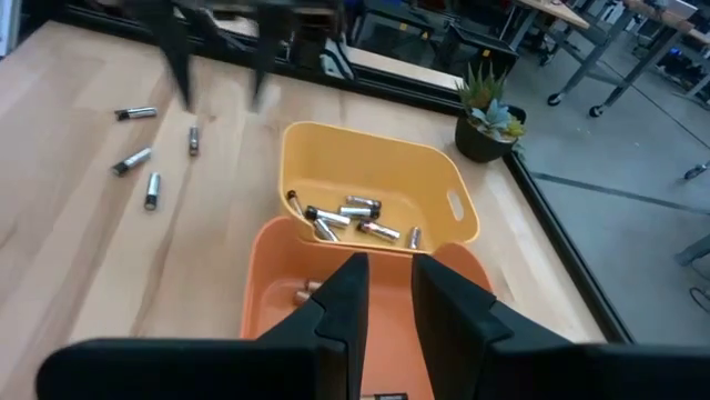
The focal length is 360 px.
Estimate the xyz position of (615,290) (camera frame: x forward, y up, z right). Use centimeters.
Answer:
(177.9, -43.8, 129.3)

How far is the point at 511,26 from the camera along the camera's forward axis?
2.852m

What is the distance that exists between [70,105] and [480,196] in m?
0.532

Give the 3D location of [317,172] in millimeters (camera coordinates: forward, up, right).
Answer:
(425, 35, -46)

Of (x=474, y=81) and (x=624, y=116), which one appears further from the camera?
(x=624, y=116)

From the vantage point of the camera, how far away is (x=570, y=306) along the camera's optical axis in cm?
43.4

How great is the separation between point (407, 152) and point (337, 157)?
0.270 feet

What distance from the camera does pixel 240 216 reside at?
14.51 inches

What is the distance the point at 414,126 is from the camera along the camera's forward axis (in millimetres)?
608

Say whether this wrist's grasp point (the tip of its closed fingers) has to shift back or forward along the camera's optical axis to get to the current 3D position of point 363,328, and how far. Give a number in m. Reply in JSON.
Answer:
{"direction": "back", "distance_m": 0.029}

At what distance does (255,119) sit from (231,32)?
209 mm

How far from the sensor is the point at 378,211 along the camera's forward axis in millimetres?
430

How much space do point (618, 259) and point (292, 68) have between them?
7.065 feet

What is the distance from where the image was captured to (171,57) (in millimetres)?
255

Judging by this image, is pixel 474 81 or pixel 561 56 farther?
pixel 561 56

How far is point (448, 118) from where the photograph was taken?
0.671 m

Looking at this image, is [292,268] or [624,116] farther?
[624,116]

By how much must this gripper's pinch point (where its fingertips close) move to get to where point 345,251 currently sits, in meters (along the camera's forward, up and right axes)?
(0.210, -0.025, -0.020)

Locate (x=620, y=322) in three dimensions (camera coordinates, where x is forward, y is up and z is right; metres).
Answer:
(0.424, -0.143, 0.315)

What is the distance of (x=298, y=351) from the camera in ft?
0.113

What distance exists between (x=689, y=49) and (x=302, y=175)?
261.83 inches

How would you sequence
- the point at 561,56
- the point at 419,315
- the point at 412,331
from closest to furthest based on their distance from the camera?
the point at 419,315
the point at 412,331
the point at 561,56

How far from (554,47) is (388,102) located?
4110mm

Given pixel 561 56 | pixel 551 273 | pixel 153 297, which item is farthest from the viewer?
pixel 561 56

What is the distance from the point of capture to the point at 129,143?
1.265ft

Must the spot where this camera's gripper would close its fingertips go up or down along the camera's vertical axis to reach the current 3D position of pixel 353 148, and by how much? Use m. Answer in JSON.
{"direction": "up", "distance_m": 0.081}

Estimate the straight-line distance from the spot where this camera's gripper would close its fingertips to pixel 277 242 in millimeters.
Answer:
204
